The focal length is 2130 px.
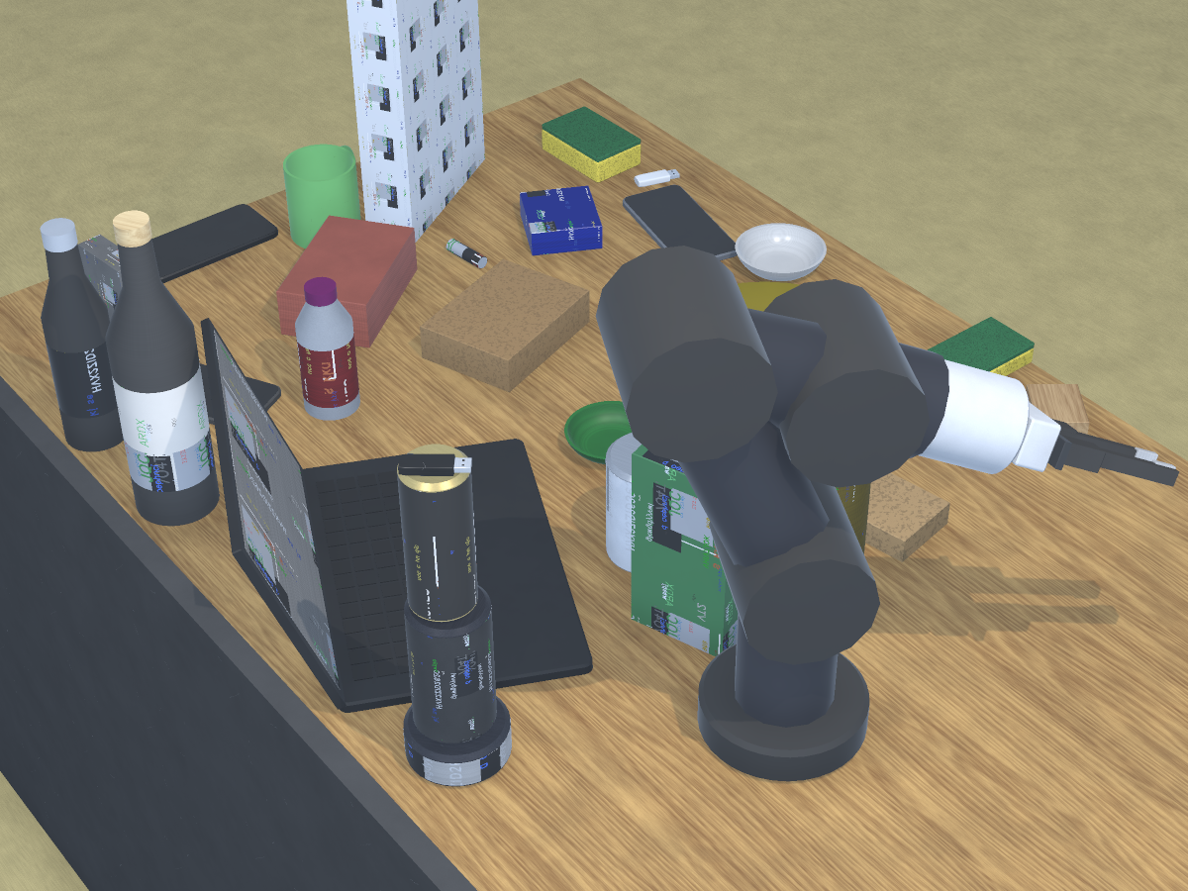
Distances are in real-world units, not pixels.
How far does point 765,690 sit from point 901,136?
2.16 meters

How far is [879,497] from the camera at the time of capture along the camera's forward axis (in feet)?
6.24

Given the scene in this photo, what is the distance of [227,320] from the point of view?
7.122 ft

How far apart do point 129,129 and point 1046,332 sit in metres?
1.61

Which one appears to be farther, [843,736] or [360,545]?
[360,545]

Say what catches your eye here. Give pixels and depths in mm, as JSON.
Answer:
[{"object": "plug", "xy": [433, 464], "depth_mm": 1508}, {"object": "bottle", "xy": [158, 387], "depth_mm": 1823}]

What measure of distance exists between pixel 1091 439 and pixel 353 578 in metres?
0.64

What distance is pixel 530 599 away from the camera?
182.1cm

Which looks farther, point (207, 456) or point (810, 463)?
point (207, 456)

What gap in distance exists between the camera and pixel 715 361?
1.41 m

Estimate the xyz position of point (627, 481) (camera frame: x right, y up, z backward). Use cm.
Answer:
(2.8, -3.1, -179.7)

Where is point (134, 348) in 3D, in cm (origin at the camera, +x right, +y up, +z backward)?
(-38.9, 8.2, -180.1)

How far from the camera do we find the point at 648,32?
12.962ft

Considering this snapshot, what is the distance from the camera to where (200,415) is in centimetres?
187.1

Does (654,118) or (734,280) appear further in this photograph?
(654,118)

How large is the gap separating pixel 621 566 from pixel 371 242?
51.8 centimetres

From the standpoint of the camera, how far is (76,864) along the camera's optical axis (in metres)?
2.37

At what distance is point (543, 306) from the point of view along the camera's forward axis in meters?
2.12
